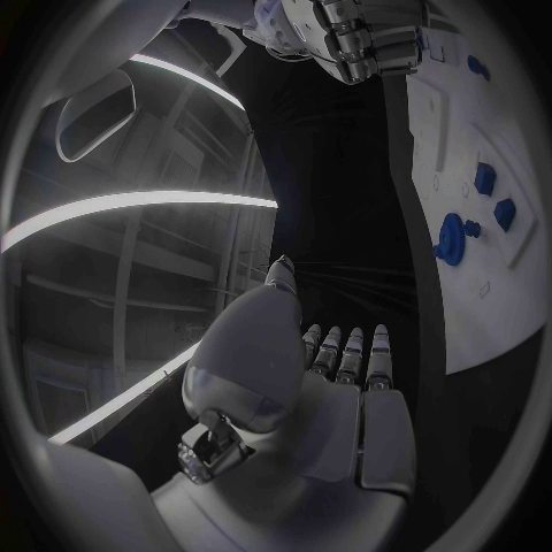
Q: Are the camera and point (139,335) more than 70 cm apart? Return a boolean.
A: True
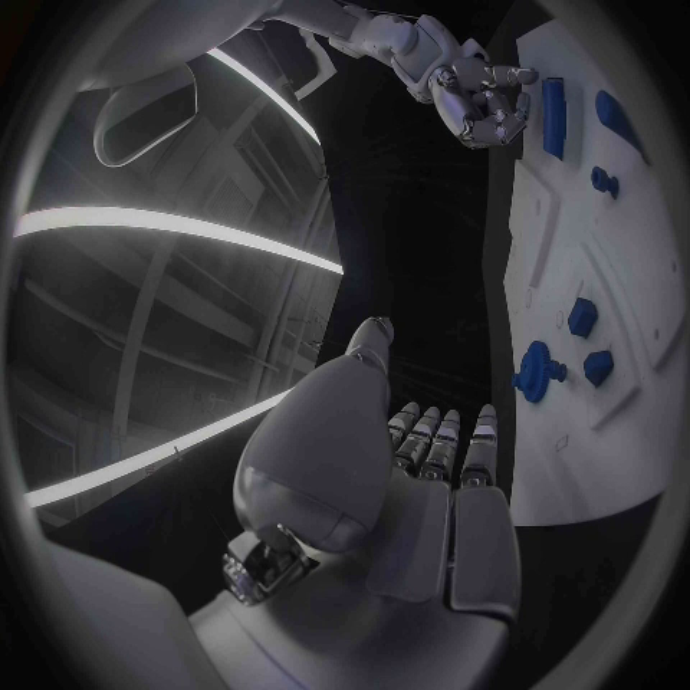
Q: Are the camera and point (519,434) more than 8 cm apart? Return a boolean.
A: True
